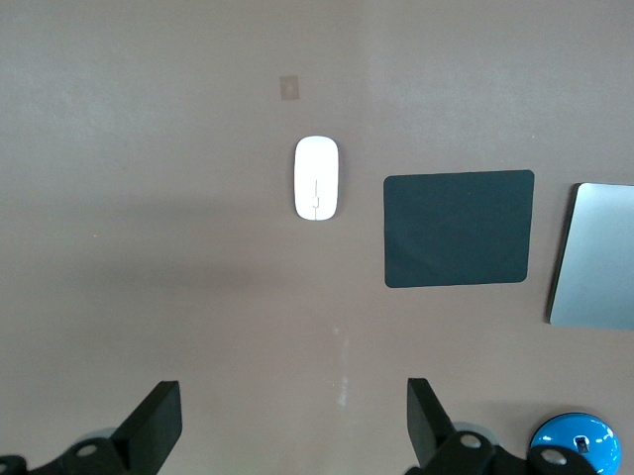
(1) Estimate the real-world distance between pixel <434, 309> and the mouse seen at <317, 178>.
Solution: 10.2 inches.
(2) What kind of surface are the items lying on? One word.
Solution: Tabletop
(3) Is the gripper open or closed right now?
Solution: The gripper is open, with its two black fingers spread wide apart.
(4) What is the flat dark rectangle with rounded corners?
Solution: It looks like a dark green mouse pad.
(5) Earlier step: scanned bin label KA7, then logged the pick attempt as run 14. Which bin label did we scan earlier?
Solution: The scanned bin label was KA7.
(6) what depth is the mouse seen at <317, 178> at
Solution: 20.2 inches.
